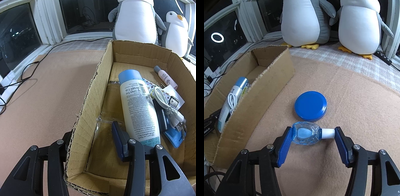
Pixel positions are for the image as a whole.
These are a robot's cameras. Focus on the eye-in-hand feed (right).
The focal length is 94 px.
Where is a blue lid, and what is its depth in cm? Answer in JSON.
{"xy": [310, 108], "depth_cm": 13.8}
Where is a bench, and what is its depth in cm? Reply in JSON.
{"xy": [365, 97], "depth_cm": 14.9}
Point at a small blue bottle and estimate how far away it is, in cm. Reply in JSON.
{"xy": [306, 133], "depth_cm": 11.0}
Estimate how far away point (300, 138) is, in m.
0.11
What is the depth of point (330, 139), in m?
0.12
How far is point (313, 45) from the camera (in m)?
0.25
